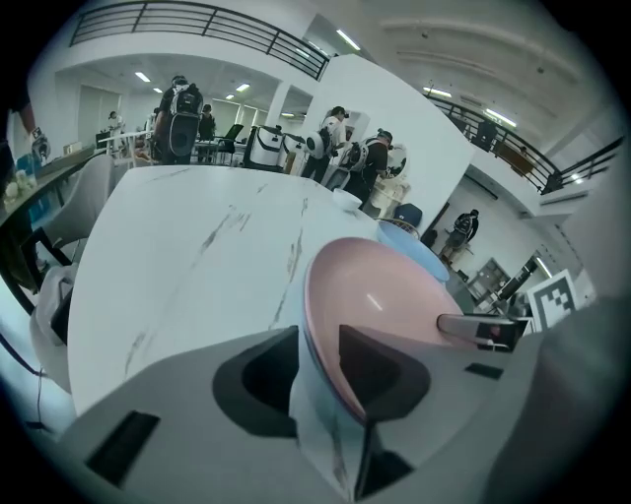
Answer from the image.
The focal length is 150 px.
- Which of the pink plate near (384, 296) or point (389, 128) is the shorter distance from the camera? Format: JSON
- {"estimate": "pink plate near (384, 296)"}
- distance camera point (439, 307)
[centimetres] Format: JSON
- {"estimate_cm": 15.2}
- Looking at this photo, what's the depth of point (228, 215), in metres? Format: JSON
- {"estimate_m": 0.211}
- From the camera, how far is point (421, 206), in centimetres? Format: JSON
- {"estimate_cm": 188.9}
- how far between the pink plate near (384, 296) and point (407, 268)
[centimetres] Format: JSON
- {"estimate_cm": 5.6}
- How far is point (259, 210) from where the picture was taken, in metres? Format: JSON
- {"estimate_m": 0.260}
